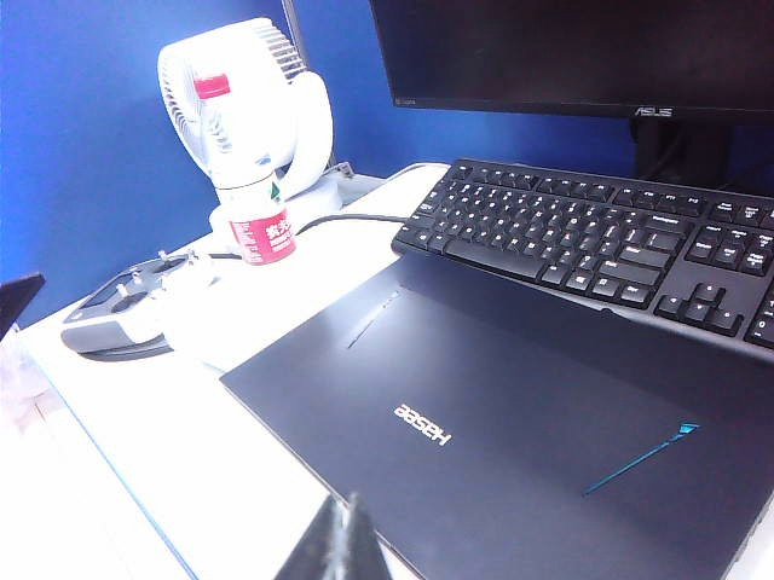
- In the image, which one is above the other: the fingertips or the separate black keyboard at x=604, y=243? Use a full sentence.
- In the image, the separate black keyboard at x=604, y=243 is above the fingertips.
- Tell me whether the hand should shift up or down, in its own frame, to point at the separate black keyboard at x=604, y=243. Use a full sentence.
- In the gripper's frame, the vertical direction toward the separate black keyboard at x=604, y=243 is down.
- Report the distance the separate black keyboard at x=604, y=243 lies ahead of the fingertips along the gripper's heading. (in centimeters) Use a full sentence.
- The along-axis distance from the fingertips to the separate black keyboard at x=604, y=243 works out to 37.9 centimeters.
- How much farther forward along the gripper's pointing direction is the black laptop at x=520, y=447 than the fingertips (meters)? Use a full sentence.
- The fingertips would draw even with the black laptop at x=520, y=447 after a forward move of 0.178 meters.
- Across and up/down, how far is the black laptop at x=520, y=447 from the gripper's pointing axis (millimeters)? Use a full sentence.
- Aligning the claw with the black laptop at x=520, y=447 in the gripper's frame takes 83 millimeters right and 180 millimeters down.
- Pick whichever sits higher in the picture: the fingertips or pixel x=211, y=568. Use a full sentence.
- In the picture, the fingertips appear higher than pixel x=211, y=568.
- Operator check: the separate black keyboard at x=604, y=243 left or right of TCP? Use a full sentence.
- To line up with the separate black keyboard at x=604, y=243, the gripper must shift right.
